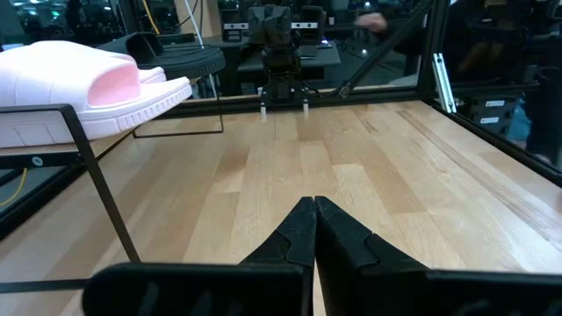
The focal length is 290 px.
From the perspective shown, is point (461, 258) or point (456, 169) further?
point (456, 169)

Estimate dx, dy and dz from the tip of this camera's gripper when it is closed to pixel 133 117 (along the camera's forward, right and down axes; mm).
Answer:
(117, -130, -54)

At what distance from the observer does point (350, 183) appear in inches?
16.05

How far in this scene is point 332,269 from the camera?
0.073 metres

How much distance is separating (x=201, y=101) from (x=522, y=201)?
27.71 inches

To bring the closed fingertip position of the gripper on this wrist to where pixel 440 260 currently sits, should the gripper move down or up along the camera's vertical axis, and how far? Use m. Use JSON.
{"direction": "down", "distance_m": 0.078}

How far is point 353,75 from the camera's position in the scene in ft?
2.303

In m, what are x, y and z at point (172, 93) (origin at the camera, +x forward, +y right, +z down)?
(0.253, -0.099, -0.060)

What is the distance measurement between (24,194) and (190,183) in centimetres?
24.0

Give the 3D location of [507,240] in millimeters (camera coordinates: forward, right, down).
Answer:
(291, 232, 83)

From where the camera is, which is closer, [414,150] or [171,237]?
[171,237]

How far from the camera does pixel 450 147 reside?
0.489 meters

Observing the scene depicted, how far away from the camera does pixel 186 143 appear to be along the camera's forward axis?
0.584m

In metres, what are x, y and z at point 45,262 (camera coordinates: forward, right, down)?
(0.310, -0.262, 0.113)

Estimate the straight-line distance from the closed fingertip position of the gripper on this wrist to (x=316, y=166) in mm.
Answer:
354

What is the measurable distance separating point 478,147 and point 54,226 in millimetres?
651

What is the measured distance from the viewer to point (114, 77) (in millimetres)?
236

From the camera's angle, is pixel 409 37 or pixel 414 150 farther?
pixel 409 37

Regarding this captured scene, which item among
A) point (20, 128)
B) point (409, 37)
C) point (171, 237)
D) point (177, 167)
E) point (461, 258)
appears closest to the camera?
point (20, 128)

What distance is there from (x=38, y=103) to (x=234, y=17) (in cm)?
40.1

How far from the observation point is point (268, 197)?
391 millimetres

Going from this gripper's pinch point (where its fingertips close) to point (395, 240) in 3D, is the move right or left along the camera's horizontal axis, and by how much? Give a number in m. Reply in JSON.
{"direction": "right", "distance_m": 0.110}

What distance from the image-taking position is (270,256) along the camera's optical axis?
6.1 cm

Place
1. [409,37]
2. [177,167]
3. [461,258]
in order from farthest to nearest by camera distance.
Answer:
[409,37] > [177,167] > [461,258]

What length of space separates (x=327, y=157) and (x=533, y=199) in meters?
0.277

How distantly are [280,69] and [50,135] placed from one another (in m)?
0.530

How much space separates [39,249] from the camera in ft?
1.081
